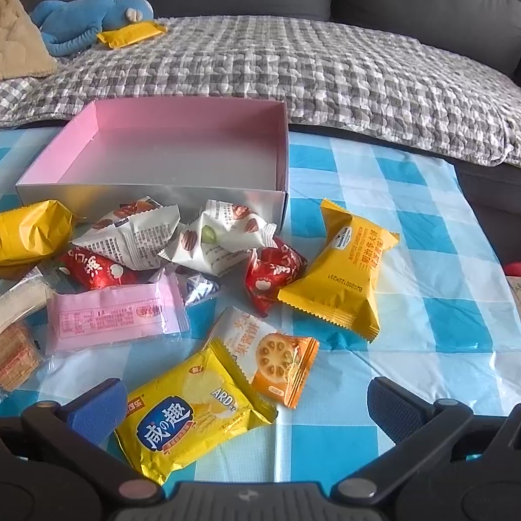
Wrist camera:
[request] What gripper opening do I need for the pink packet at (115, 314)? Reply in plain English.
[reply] From the image, the width of the pink packet at (115, 314) is estimated at 36 mm.
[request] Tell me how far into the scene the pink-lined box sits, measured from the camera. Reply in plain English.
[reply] The pink-lined box lies at roughly 402 mm from the camera.
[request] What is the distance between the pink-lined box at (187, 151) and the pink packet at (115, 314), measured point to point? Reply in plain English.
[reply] The vector from the pink-lined box at (187, 151) to the pink packet at (115, 314) has a length of 249 mm.
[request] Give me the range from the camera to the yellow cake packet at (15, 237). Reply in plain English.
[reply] The distance between the camera and the yellow cake packet at (15, 237) comes out to 250 mm.
